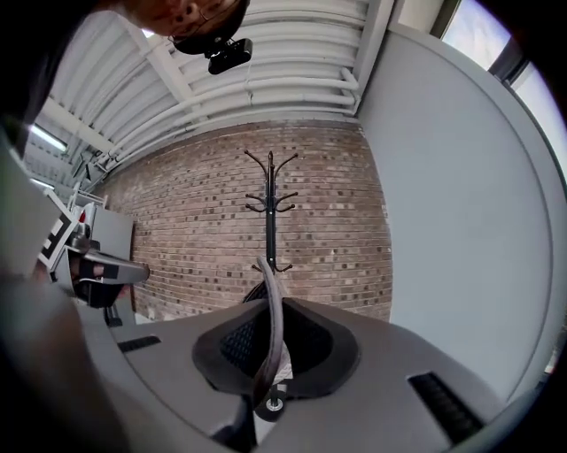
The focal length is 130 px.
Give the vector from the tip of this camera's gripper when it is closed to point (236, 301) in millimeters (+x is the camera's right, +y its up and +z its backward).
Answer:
(-358, -511, -852)

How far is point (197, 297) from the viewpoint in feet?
3.194

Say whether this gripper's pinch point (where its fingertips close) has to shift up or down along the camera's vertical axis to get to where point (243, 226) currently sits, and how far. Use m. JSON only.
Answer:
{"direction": "up", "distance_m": 0.079}

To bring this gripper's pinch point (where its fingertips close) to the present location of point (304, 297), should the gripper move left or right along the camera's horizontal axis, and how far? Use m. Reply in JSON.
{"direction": "right", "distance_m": 0.173}

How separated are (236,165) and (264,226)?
66.4 cm

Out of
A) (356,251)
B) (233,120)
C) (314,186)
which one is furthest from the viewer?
(233,120)

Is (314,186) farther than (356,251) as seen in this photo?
Yes

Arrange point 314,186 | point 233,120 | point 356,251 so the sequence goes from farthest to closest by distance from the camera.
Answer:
1. point 233,120
2. point 314,186
3. point 356,251

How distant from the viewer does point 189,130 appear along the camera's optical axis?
1.305 m

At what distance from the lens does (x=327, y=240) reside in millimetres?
1009

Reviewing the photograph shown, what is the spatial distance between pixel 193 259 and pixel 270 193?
898 mm

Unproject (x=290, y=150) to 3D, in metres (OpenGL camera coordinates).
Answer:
(0.076, 0.765, -1.177)

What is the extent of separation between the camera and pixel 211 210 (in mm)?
1104

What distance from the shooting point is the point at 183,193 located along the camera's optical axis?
1.158 m

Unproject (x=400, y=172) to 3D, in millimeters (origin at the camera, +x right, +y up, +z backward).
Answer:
(961, 472, -824)

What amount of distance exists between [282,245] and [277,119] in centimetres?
141.1

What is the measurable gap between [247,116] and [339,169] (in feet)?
3.925

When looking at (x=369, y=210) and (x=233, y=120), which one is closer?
(x=369, y=210)

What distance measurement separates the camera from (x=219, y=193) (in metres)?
1.129

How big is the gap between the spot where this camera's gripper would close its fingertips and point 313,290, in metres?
0.963

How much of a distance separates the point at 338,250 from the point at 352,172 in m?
0.744

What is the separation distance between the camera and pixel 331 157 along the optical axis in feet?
3.759

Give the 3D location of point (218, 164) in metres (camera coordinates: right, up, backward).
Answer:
(-0.642, 0.666, -1.194)

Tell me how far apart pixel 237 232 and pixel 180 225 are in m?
0.617

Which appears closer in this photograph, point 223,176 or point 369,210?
point 369,210

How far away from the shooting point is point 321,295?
36.89 inches

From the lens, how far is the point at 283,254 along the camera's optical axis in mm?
1006
